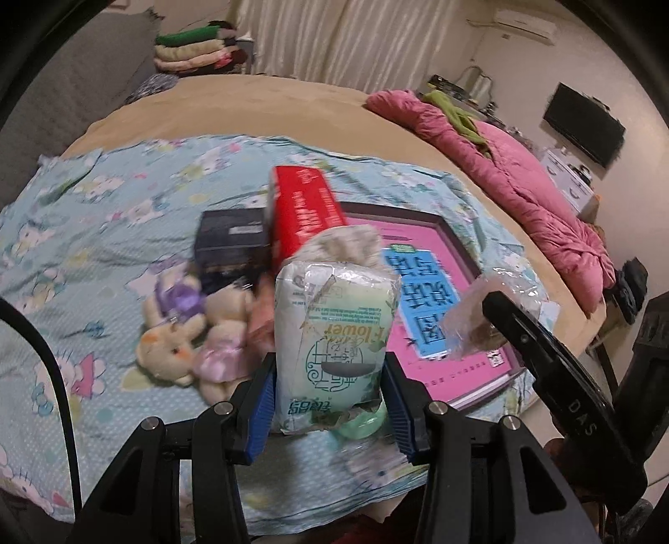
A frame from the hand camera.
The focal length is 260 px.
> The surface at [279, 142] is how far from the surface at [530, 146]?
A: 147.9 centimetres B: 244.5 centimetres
B
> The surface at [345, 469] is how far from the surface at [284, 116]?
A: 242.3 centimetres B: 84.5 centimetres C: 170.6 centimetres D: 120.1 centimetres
B
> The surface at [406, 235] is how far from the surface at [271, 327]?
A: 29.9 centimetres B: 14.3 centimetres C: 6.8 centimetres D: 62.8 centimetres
A
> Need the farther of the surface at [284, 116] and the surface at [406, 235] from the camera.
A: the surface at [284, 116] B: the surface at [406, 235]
A
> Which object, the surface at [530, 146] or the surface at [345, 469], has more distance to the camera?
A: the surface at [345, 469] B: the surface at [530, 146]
B
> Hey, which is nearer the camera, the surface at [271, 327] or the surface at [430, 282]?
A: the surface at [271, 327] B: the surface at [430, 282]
A
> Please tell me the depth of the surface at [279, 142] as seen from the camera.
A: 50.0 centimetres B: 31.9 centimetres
A
